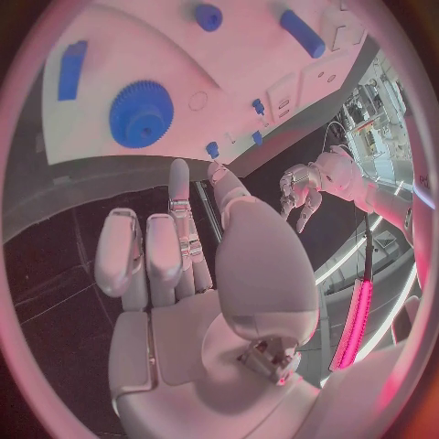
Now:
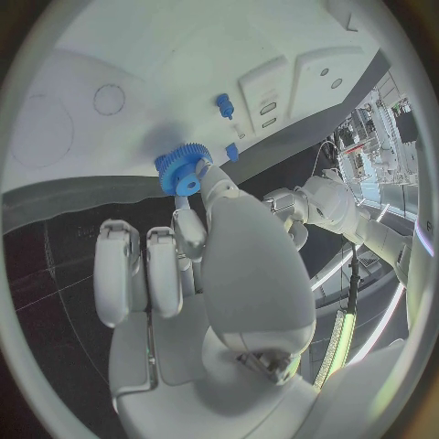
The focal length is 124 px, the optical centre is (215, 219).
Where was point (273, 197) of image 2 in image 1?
[292, 171]
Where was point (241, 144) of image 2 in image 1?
[264, 130]
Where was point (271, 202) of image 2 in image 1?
[290, 175]
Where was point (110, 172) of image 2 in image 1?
[175, 154]
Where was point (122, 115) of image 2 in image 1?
[199, 111]
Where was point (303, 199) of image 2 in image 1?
[315, 171]
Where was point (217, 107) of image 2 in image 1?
[252, 107]
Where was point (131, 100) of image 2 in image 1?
[208, 102]
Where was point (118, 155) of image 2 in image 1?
[186, 139]
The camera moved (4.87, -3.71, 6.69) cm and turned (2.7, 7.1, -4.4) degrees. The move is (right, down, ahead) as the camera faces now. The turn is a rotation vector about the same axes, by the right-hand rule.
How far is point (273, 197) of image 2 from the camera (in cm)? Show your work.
Match in image 1: (292, 171)
Lens distortion: too large to triangulate
Estimated depth ~ 22.8 cm
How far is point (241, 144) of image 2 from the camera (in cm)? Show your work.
Match in image 1: (264, 130)
Lens distortion: too large to triangulate
Estimated depth ~ 22.8 cm
